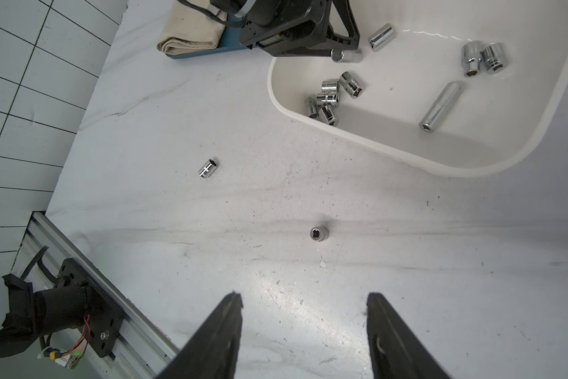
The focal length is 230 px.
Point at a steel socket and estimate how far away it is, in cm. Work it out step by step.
Location: (349, 82)
Edge pixels: (341, 74), (359, 94)
Size in the image = √((359 − 341)² + (94 − 74)²) = 27 px
Physical size ≈ 3.4 cm
Depth = focal length × physical size ÷ size in the image = 230 × 3.4 ÷ 27 = 29.0 cm
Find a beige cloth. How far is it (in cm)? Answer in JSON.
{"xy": [192, 32], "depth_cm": 39.2}
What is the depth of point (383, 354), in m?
0.080
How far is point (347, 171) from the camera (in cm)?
27.1
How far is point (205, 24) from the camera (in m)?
0.392
